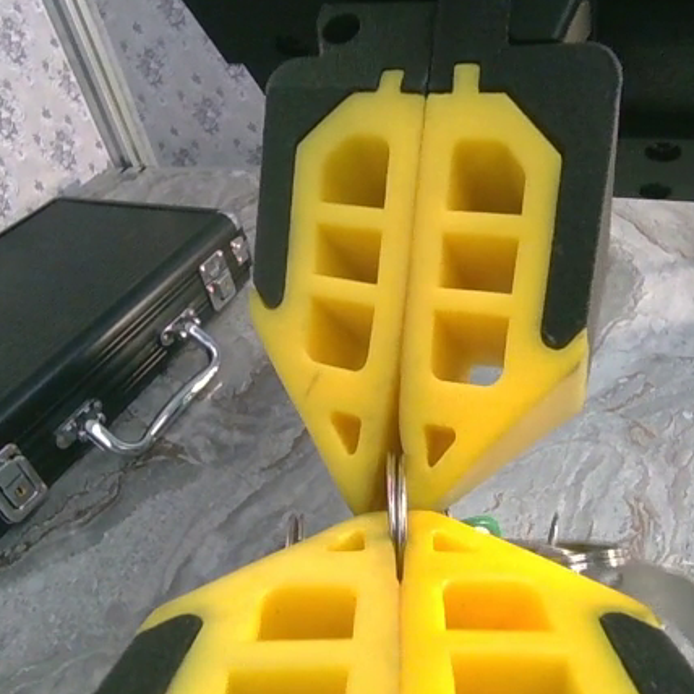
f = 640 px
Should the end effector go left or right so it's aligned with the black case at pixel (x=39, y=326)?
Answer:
It's left for the black case at pixel (x=39, y=326).
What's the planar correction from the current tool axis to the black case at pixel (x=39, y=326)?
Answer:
Move the gripper 8.9 in to the left and 4.3 in down.
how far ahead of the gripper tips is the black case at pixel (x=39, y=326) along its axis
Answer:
It's 11.2 in.
